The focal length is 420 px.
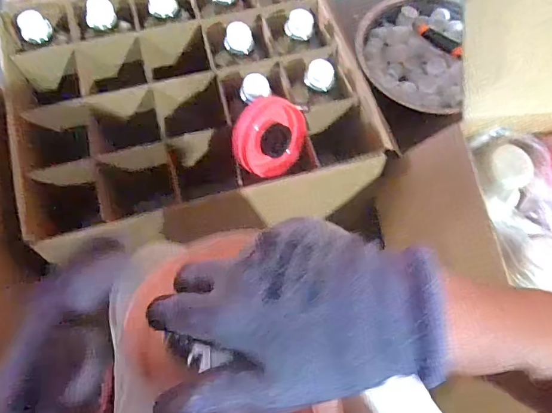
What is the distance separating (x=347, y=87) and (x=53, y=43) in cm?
58.2

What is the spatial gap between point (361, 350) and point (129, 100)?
0.756m

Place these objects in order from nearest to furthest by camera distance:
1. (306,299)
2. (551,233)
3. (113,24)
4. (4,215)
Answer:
(306,299), (551,233), (4,215), (113,24)

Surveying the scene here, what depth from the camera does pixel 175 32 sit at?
85.2 cm

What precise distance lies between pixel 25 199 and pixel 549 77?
90.8 cm

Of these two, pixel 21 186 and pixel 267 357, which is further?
pixel 21 186

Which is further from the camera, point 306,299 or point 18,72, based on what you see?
point 18,72

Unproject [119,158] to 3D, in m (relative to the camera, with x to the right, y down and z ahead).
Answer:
(-0.265, -0.082, 0.707)

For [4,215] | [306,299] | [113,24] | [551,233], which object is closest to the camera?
[306,299]

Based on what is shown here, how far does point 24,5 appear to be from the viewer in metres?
0.815

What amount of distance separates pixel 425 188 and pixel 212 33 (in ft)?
1.622

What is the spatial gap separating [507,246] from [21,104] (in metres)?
0.846

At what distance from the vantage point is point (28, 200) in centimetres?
68.9

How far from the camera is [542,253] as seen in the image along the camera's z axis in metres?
0.577

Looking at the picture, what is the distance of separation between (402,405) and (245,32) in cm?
66.9

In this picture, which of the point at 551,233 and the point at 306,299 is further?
the point at 551,233

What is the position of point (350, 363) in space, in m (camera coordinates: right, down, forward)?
(0.031, 0.065, 0.174)

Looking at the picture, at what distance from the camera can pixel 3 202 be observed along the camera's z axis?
29.20 inches

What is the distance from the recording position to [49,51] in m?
0.817

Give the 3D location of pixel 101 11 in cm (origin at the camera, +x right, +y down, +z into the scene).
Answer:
(-33.4, -37.4, 79.9)

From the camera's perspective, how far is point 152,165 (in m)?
0.734

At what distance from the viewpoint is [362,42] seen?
1.005 meters

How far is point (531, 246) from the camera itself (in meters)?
0.579
